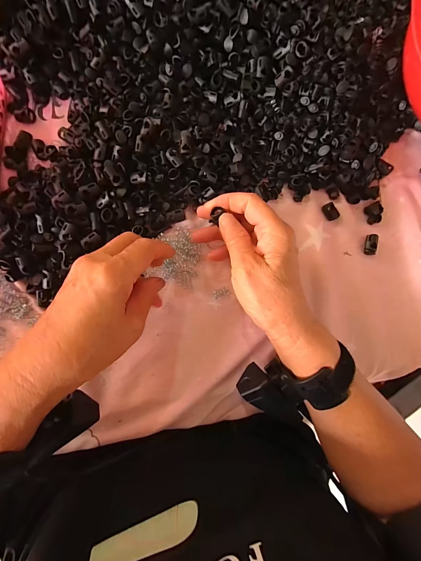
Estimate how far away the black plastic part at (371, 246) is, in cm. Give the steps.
Endpoints: (372, 233), (369, 255)
Real size ≈ 2.5 cm
Size in pixels = √((372 - 369)² + (255 - 233)²) = 22 px
Focal length ≈ 270 px
Distance = focal length · real size / size in pixels = 270 · 2.5 / 22 = 30.7 cm
